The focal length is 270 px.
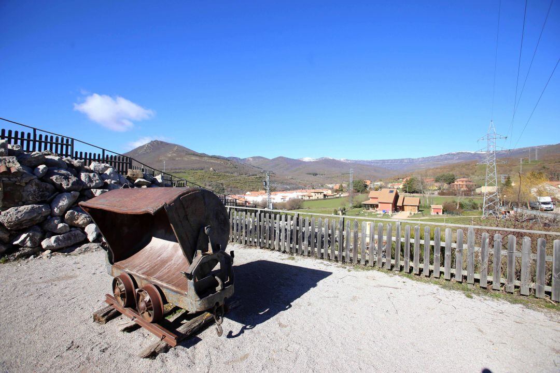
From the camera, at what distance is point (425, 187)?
40.8m

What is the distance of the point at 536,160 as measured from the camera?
5206cm

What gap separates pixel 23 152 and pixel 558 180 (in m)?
39.9

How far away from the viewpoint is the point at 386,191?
31453 mm

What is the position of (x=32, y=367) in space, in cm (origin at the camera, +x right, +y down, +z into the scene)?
(-271, 199, 292)

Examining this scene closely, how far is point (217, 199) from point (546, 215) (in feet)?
45.0

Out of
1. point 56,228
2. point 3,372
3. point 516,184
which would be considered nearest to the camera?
point 3,372

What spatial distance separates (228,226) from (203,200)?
690 millimetres

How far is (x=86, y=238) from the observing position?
7.95 meters

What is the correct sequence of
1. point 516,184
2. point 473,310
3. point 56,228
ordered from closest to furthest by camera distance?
point 473,310
point 56,228
point 516,184

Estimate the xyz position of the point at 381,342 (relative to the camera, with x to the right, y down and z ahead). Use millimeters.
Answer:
(1306, 2014, 3439)

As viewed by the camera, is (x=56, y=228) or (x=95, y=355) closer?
(x=95, y=355)

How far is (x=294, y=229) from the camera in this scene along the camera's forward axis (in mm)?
7664

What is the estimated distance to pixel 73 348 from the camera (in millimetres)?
3270

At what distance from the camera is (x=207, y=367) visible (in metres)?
2.96

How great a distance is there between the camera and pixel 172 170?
58812 mm

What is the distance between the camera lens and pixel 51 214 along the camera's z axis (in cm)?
751

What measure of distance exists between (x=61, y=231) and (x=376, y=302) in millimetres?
8323

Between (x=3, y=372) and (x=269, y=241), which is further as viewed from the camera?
(x=269, y=241)

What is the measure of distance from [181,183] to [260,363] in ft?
43.7

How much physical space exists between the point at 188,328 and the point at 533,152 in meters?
92.2

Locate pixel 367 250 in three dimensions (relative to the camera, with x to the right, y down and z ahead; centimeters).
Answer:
(215, 157, 652)

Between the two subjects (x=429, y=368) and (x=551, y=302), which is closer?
(x=429, y=368)
